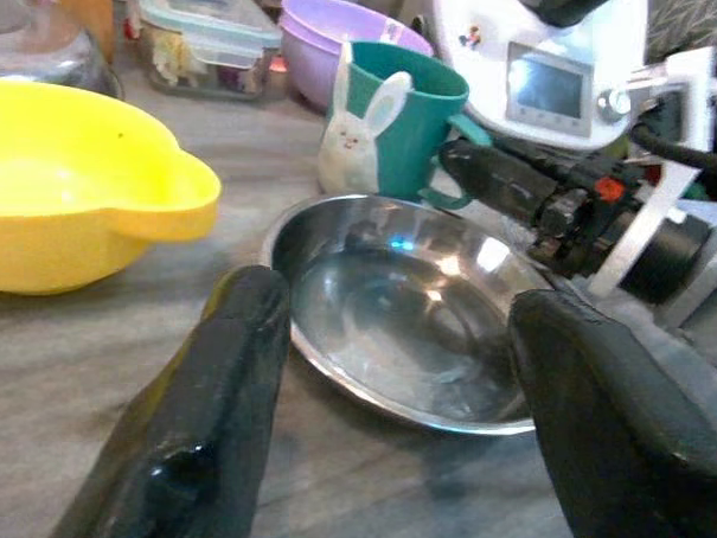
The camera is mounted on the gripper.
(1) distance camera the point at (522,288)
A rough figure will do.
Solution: 27 centimetres
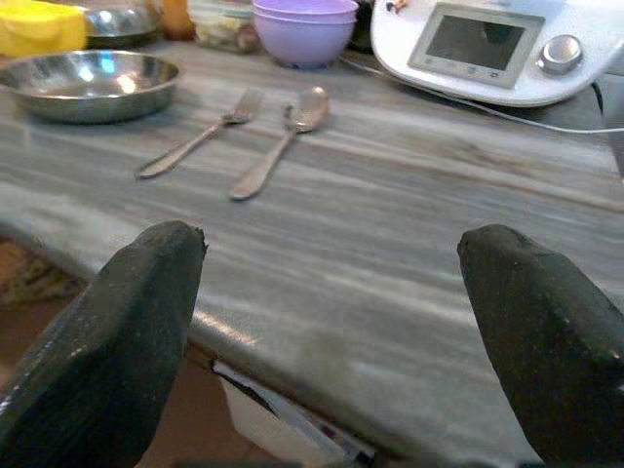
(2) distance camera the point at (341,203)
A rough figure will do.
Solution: 27 centimetres
